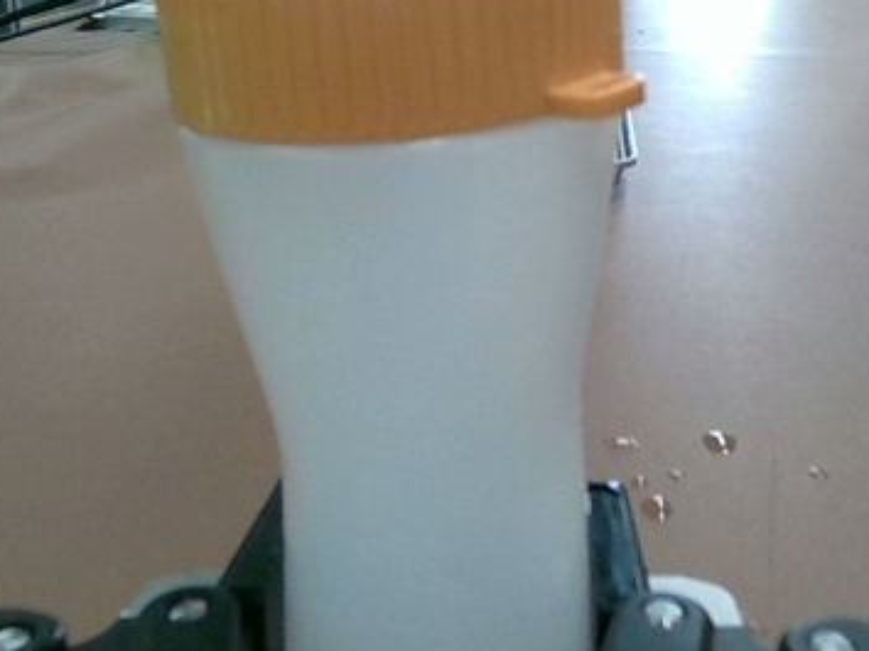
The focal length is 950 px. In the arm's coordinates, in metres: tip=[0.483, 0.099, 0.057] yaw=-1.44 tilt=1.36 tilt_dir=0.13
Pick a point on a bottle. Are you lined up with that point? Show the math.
Bottle: at (418, 379)
Going straight down, the gripper lands: below the picture
Error right in the picture: about 0.000 m
Error up in the picture: about -0.041 m (measured in the arm's xy plane; from this camera angle, the point appears above the landing spot)
Picture right, in the arm's axes = (cos(yaw), sin(yaw)) = (cos(-1.44), sin(-1.44)) = (0.130, -0.991)
Picture up, in the arm's axes = (-sin(yaw), cos(yaw)) = (0.991, 0.130)
Move = error right * picture right + error up * picture up = 0.000 * (0.130, -0.991) + (-0.041) * (0.991, 0.130) = (-0.041, -0.005) m
Goal = tip + move = (0.483, 0.099) + (-0.041, -0.005) = (0.442, 0.094) m
Distance to move = sqrt((-0.041)^2 + (-0.005)^2) = 0.041 m
Lined up (within 0.02 m)? 0.041 >= 0.02, so no
